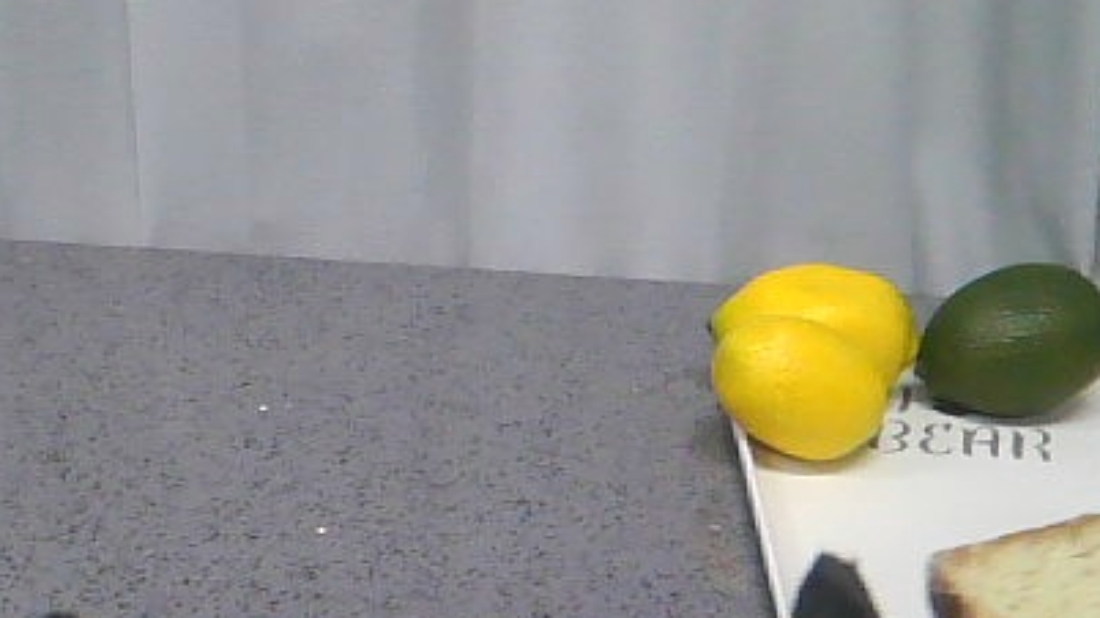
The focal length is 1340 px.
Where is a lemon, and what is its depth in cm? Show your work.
Pixel: (805, 392)
Endpoints: (718, 346), (877, 426)
Apparent span = √((877 − 718)² + (426 − 346)²) = 178 px
Actual span ≈ 7.3 cm
Depth = focal length × actual span / apparent span = 1340 × 7.3 / 178 = 55.0 cm
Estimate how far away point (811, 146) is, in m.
0.724
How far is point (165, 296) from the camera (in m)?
0.708
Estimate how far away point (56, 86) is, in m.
0.720
